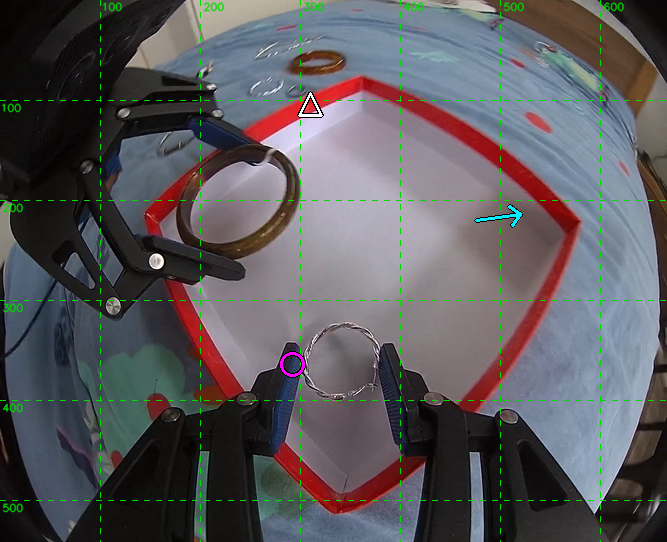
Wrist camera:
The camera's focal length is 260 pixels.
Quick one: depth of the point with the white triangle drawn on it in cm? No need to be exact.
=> Approx. 16 cm.
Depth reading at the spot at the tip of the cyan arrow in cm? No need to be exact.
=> Approx. 14 cm.
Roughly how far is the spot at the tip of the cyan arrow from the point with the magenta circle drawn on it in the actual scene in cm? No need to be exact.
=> Approx. 17 cm.
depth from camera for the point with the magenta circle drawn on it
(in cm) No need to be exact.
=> Approx. 10 cm.
